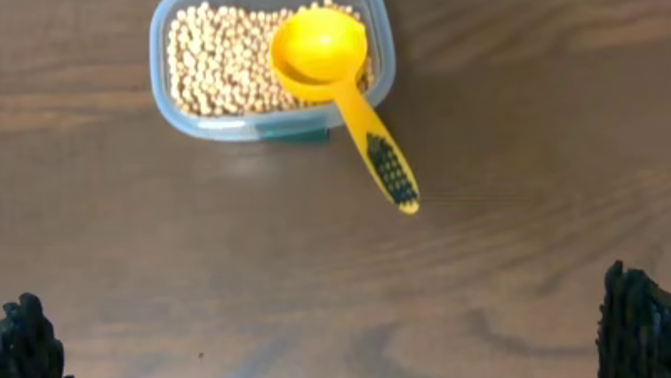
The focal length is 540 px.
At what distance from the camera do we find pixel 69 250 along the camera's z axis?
1.255 feet

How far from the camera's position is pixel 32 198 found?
1.286ft

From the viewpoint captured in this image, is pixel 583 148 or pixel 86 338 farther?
pixel 583 148

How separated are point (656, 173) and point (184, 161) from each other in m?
0.347

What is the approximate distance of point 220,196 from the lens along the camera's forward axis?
395mm

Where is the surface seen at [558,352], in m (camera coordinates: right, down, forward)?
(0.145, 0.106, 0.371)

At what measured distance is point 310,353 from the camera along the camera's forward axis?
14.48 inches

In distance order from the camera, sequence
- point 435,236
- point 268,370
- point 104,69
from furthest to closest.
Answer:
point 104,69, point 435,236, point 268,370

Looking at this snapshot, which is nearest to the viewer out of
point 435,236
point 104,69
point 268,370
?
point 268,370

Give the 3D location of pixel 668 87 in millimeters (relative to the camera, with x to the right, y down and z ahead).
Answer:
(257, -79, 424)

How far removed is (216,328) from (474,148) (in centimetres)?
22.4

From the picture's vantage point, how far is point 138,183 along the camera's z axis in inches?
15.61

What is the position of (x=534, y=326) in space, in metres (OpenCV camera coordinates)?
(0.132, 0.091, 0.375)

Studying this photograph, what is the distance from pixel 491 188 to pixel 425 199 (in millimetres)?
48

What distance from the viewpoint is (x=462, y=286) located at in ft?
1.249

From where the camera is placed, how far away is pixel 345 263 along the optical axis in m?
0.384

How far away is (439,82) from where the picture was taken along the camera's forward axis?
42.2 centimetres

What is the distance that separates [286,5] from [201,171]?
137 millimetres

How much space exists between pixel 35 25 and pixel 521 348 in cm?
44.6

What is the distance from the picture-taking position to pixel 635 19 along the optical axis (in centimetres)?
44.1

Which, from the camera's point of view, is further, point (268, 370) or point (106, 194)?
point (106, 194)

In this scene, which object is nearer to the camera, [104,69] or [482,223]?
[482,223]

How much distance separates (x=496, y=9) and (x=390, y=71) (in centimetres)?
15.3
